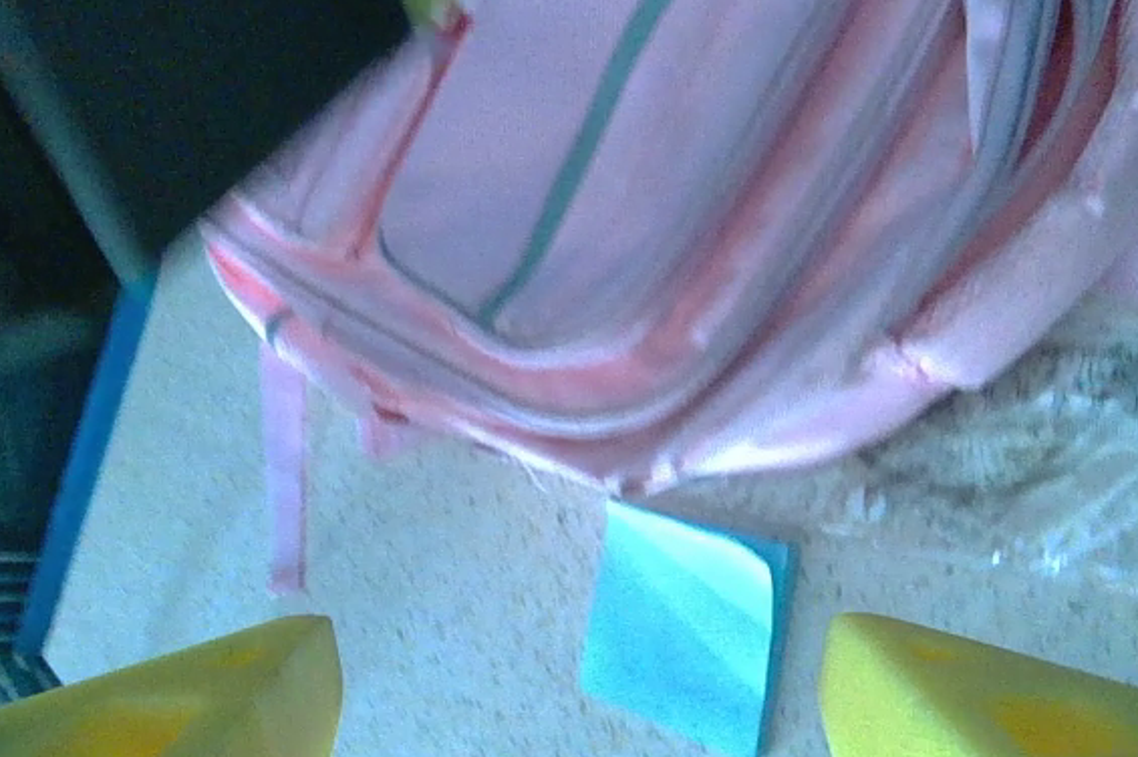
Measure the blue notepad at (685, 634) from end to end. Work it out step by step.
True size ~ 7.7 cm
Endpoints: (669, 730), (705, 525)
Apparent size = sqrt((705 - 669)**2 + (730 - 525)**2) = 208 px
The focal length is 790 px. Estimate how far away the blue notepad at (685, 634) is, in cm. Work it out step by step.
Distance = focal length * true size / apparent size = 790 * 7.7 / 208 = 29.2 cm
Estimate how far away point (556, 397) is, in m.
0.28
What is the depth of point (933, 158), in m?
0.21
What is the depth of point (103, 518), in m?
0.62
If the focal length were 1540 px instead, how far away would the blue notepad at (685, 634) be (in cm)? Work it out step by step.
Distance = focal length * true size / apparent size = 1540 * 7.7 / 208 = 57.0 cm
